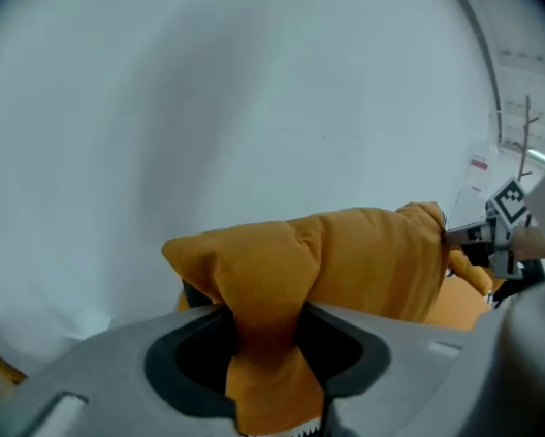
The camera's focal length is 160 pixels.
camera-to-pixel column 220, row 181 distance: 32cm
closest to lens, pixel column 134, row 210 or pixel column 139, row 303: pixel column 134, row 210
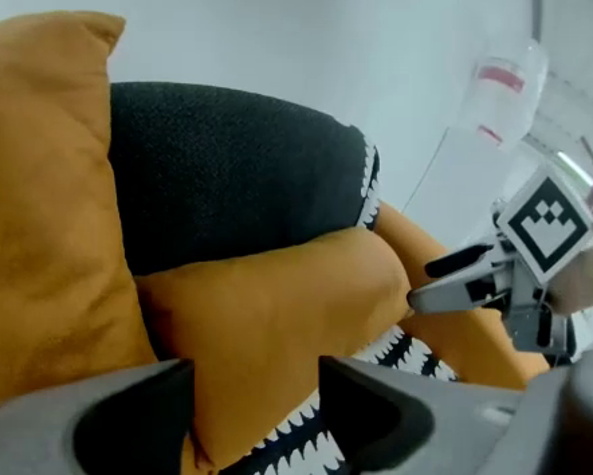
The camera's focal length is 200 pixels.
camera-to-pixel column 97, row 148 distance: 7cm
closest to lens, pixel column 396, row 232 or pixel column 321, row 191: pixel column 321, row 191
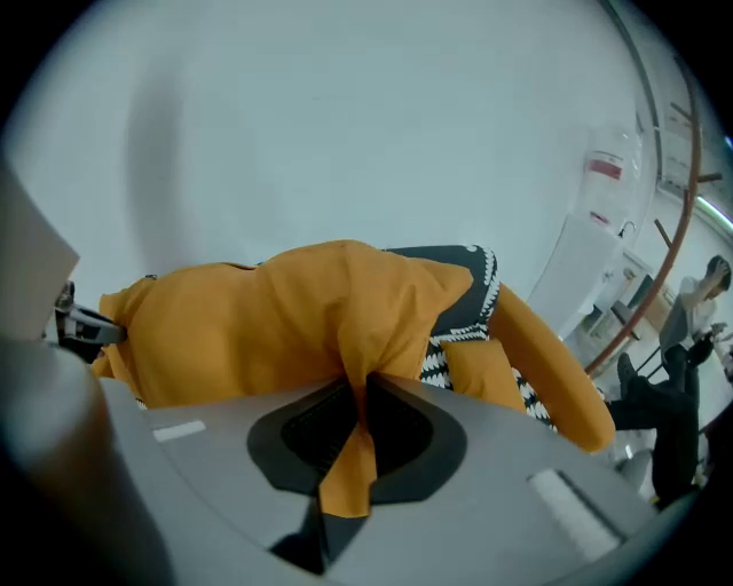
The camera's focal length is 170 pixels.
camera-to-pixel column 490, row 156 distance: 34cm
closest to lens, pixel column 510, row 330 or pixel column 299, row 165: pixel column 299, row 165
